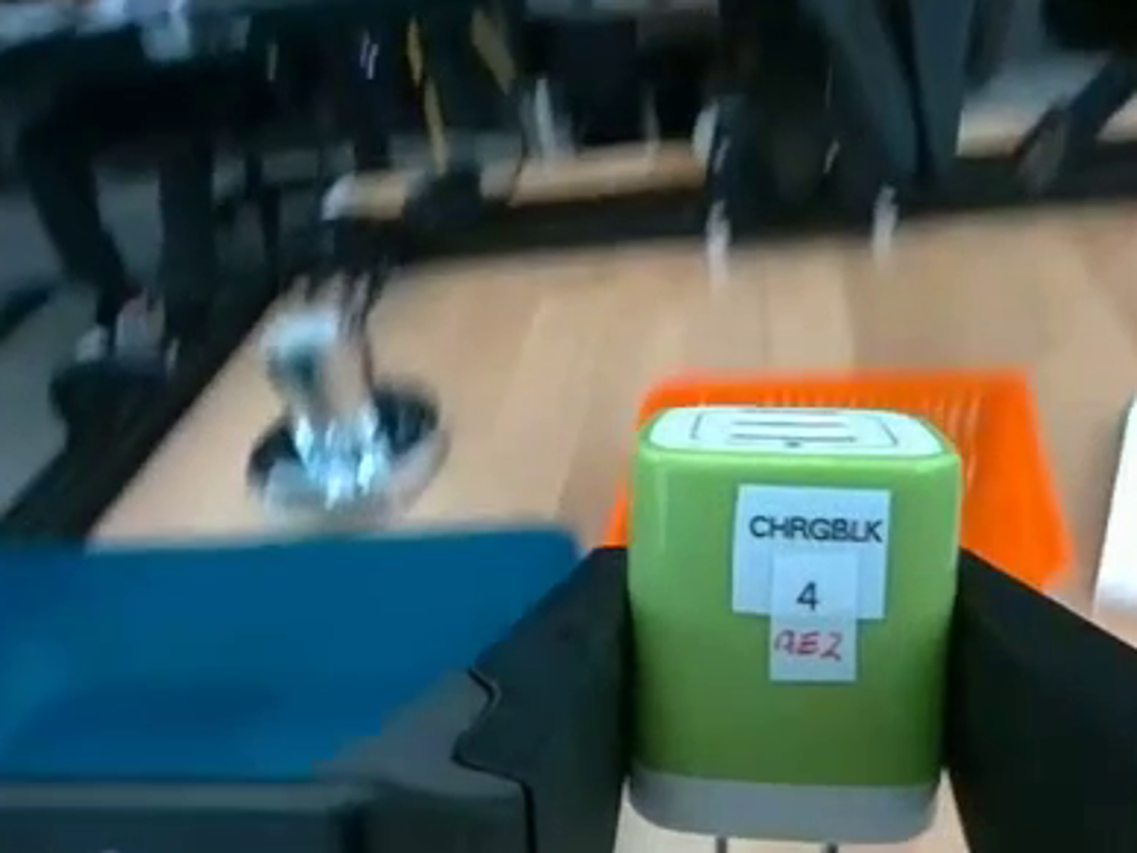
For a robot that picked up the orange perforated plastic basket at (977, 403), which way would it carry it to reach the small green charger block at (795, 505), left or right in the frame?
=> Left.
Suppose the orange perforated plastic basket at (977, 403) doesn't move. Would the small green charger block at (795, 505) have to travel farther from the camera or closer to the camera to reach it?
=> Farther.
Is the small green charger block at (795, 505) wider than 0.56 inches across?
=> Yep.
